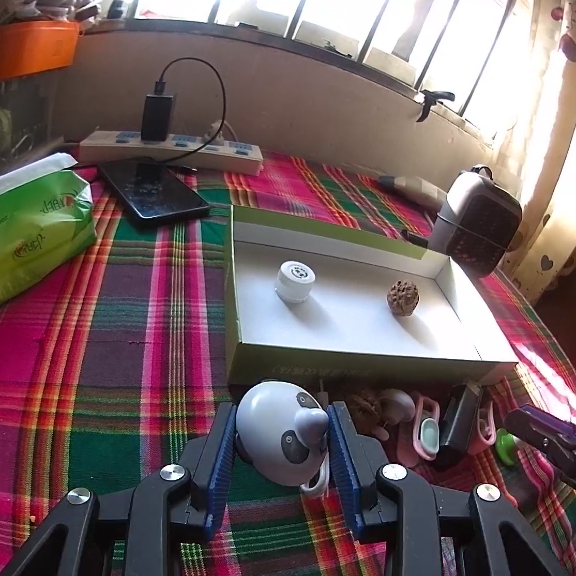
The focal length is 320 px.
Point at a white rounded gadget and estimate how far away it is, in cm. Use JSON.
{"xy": [294, 281], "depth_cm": 22.1}
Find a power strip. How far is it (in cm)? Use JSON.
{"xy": [105, 145], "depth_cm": 31.4}
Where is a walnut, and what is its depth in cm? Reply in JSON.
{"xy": [404, 294], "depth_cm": 24.9}
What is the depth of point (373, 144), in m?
0.55
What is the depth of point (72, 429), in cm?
12.8
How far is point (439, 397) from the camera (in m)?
0.21
